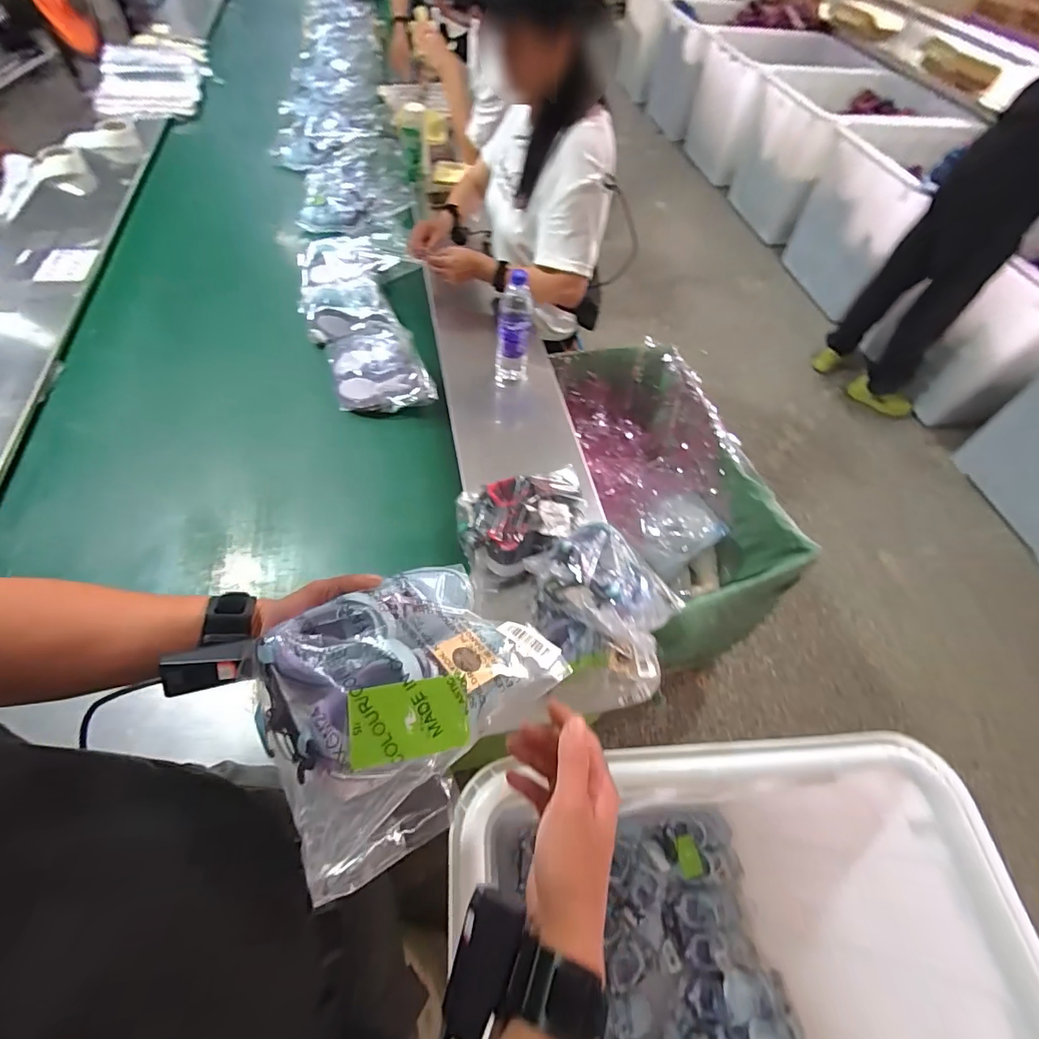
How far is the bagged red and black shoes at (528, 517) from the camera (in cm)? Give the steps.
Edge pixels: (460, 544), (584, 502)
Actual span: about 22.0 cm
Span in the image = sqrt((584 - 460)^2 + (544 - 502)^2) = 131 px
Focal length: about 480 px
Depth = focal length * actual span / span in the image = 480 * 22.0 / 131 = 80.6 cm
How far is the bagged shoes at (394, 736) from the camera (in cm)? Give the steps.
Edge pixels: (279, 775), (562, 650)
Actual span: about 22.9 cm
Span in the image = sqrt((562 - 279)^2 + (775 - 650)^2) = 309 px
Depth = focal length * actual span / span in the image = 480 * 22.9 / 309 = 35.6 cm
